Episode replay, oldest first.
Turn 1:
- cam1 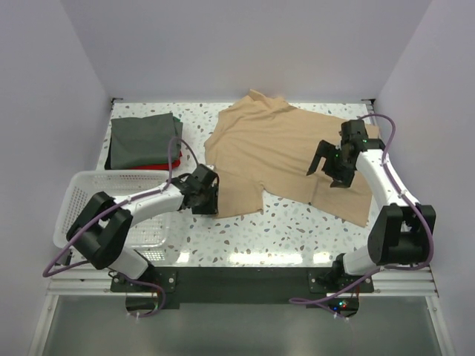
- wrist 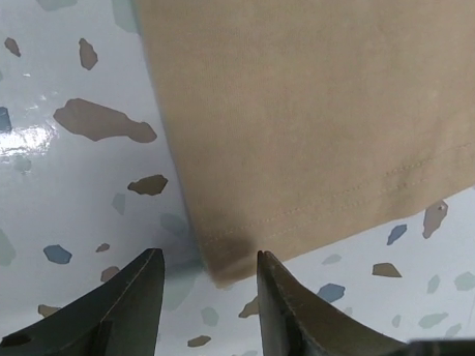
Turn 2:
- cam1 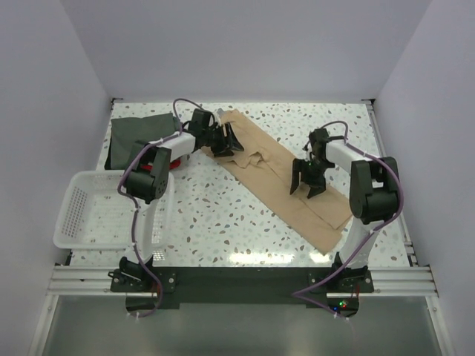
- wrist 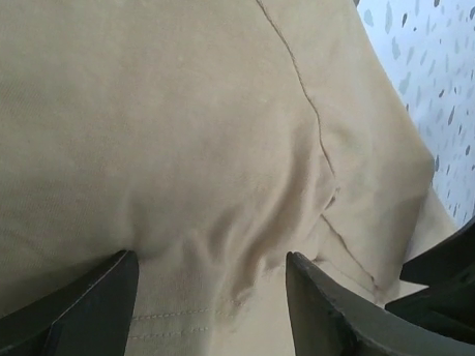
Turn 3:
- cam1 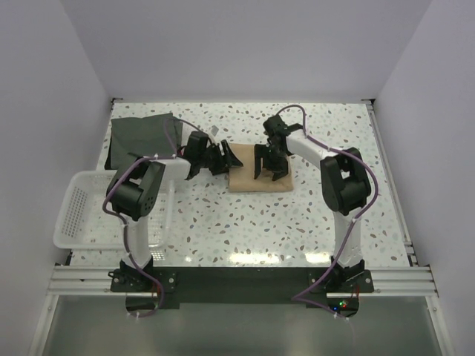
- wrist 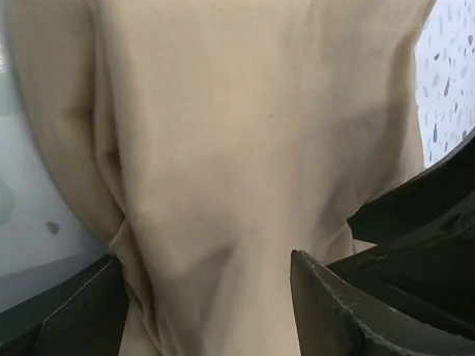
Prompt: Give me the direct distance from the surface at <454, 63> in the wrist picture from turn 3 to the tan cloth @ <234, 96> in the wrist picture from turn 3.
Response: 15.2 inches

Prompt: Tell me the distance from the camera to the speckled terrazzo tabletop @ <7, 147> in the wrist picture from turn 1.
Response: 4.9 inches

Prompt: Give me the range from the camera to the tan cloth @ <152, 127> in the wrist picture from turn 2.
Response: 5.6 inches

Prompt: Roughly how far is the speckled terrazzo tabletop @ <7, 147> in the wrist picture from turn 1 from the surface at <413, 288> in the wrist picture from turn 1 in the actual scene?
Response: 7.3 inches

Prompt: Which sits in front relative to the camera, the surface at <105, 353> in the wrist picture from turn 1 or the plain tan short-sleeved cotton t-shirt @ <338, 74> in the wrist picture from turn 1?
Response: The surface at <105, 353> in the wrist picture from turn 1

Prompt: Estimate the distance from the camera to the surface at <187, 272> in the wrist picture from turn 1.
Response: 6.3 inches

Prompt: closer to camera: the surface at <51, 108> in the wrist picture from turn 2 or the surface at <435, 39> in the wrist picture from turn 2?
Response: The surface at <51, 108> in the wrist picture from turn 2

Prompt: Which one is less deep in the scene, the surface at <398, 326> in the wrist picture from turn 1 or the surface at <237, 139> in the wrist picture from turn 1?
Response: The surface at <237, 139> in the wrist picture from turn 1

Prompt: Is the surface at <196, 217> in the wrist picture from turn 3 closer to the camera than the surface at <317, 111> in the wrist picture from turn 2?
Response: Yes

